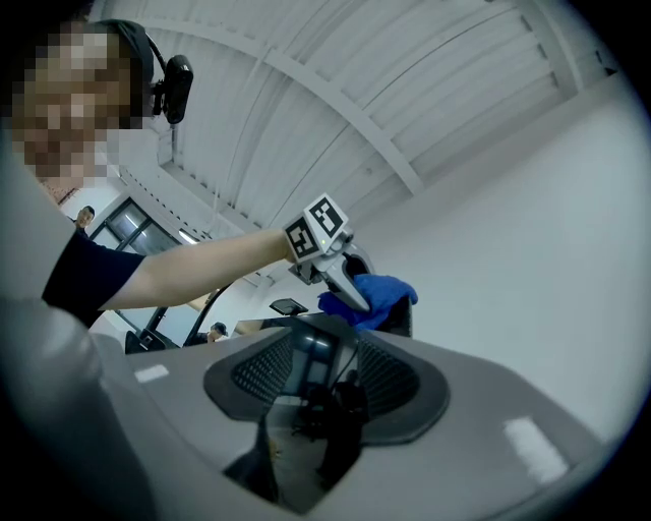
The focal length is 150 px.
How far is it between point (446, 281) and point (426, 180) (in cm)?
84.7

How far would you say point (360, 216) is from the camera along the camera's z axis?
4.972ft

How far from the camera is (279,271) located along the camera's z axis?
2.830 m

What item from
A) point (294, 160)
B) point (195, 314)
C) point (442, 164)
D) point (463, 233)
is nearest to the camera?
point (463, 233)

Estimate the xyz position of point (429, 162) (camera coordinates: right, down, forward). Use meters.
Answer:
(0.794, -0.727, 0.949)

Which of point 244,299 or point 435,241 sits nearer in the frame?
point 435,241

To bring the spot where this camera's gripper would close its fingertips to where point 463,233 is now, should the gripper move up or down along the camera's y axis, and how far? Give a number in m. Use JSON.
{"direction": "up", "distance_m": 0.163}

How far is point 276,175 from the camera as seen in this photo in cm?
137.0

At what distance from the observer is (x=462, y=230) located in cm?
60.4

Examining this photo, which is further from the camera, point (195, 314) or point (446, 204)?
point (195, 314)

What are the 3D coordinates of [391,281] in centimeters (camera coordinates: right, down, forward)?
(10.5, 4.0, 23.8)

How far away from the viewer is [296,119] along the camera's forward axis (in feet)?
3.113

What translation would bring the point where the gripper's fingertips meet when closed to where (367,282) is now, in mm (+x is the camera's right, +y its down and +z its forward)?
(77, -9, 151)

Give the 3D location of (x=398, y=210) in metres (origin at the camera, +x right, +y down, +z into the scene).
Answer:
(0.563, -0.366, 1.124)

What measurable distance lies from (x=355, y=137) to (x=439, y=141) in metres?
0.631

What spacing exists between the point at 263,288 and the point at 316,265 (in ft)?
10.685

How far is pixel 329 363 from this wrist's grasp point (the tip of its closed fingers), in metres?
0.204

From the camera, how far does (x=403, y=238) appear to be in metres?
0.932

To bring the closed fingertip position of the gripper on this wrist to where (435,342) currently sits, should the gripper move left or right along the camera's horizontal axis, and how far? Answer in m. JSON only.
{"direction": "right", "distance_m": 0.417}

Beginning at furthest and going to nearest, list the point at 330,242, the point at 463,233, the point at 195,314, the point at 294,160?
the point at 195,314 > the point at 294,160 > the point at 463,233 > the point at 330,242

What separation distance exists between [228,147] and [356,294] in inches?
72.90

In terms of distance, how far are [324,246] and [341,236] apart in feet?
0.204

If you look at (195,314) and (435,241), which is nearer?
(435,241)

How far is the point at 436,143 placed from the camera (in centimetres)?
83.1

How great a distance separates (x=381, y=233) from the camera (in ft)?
3.750

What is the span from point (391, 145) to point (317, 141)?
0.574 metres

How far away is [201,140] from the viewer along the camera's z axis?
118.2cm
